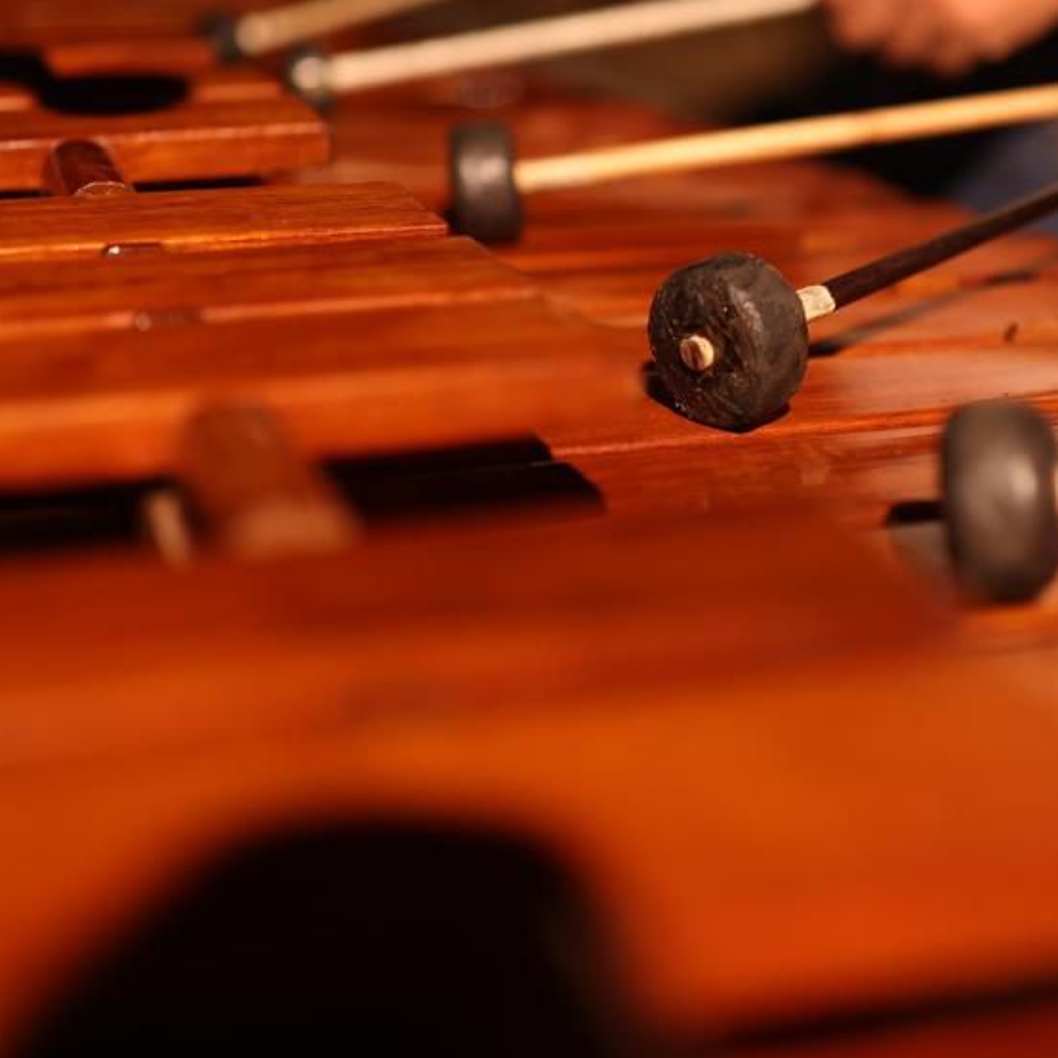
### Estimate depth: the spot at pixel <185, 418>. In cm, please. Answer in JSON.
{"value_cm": 54.8}

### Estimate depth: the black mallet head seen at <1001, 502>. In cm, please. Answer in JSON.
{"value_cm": 56.7}

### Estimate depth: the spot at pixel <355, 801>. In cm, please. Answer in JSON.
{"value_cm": 44.5}

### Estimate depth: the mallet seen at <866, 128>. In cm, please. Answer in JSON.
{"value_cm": 86.4}

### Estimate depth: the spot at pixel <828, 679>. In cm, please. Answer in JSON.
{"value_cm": 47.1}

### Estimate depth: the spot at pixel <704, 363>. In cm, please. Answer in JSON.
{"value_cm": 66.3}

